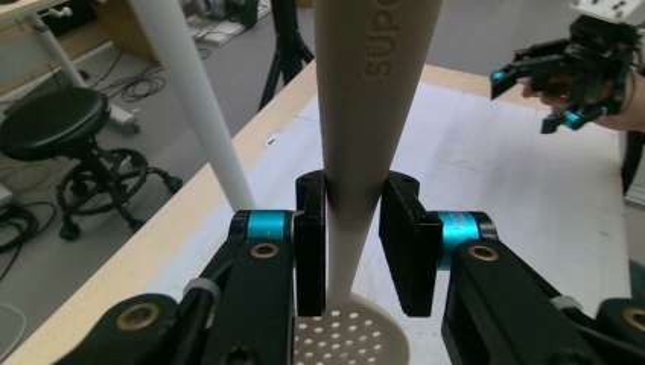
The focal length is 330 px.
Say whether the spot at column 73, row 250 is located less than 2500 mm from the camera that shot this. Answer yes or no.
Yes
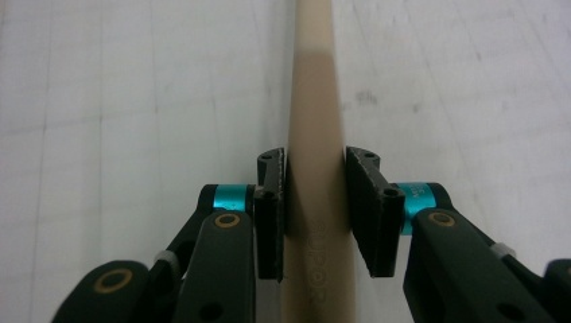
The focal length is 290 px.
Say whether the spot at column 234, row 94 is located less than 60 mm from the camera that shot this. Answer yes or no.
No
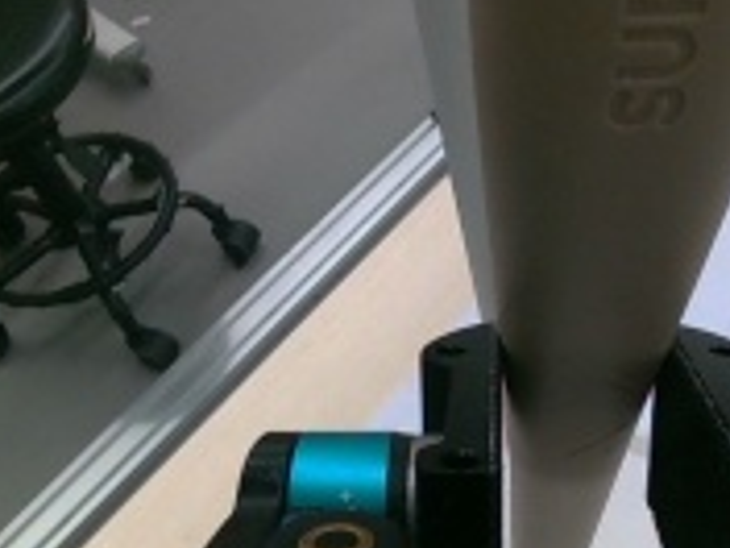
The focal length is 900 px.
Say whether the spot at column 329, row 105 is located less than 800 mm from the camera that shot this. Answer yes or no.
No
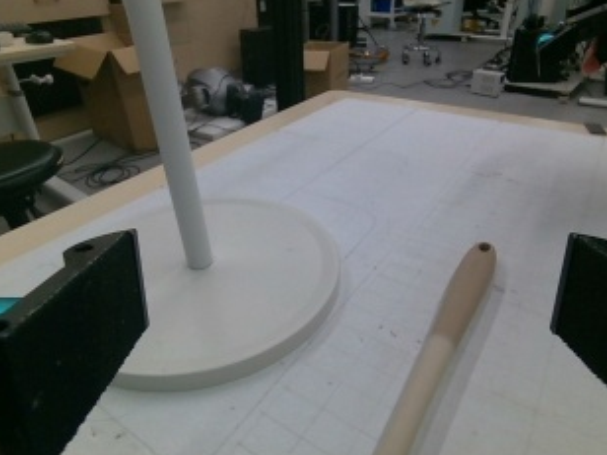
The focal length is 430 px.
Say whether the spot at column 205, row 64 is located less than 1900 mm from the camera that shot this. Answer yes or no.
No
